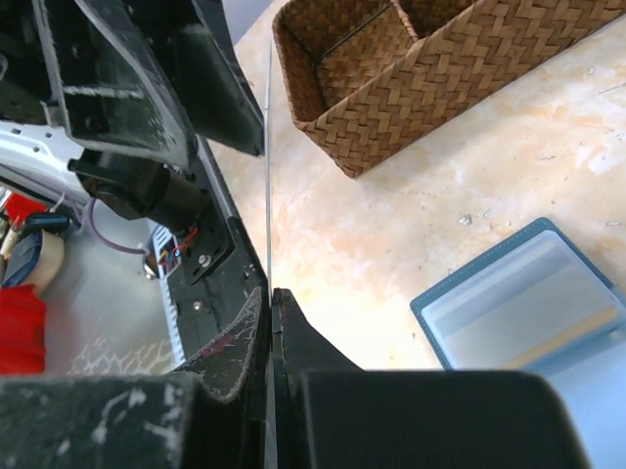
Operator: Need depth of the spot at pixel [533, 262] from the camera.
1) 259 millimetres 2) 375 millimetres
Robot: 1) 259 millimetres
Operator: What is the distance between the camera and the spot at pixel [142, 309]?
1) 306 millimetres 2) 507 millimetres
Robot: 2) 507 millimetres
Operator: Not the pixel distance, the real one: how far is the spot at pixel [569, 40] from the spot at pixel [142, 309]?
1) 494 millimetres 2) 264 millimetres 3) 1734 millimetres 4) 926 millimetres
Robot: 1) 494 millimetres
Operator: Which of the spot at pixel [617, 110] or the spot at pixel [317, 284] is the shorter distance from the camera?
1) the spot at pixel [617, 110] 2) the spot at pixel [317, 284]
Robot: 1) the spot at pixel [617, 110]
